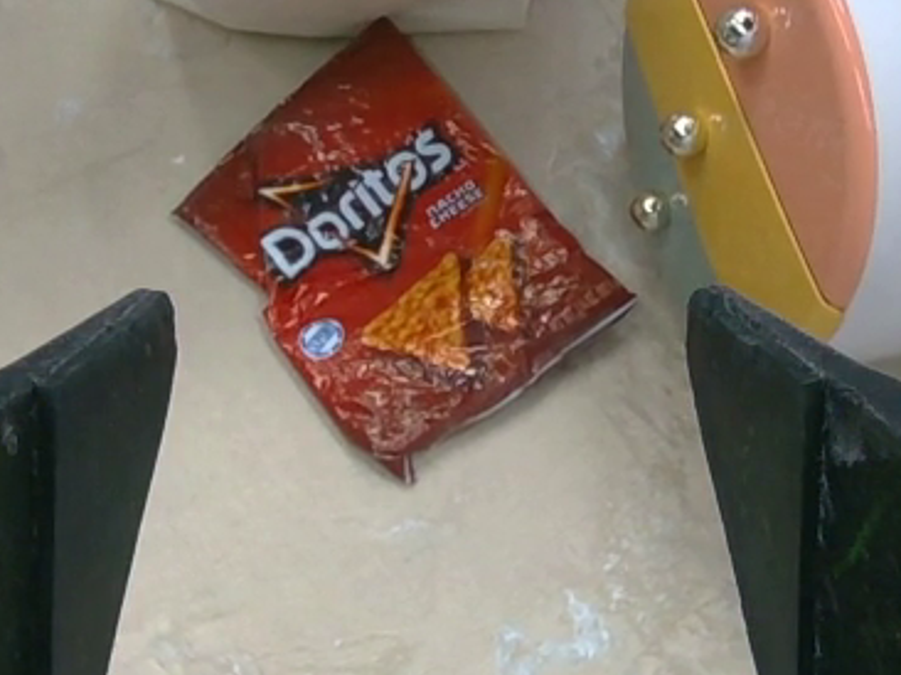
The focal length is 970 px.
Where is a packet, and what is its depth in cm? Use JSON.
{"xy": [427, 415], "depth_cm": 49.8}
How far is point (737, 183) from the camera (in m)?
0.419
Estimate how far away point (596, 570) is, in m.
0.484
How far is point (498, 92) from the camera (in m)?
0.625
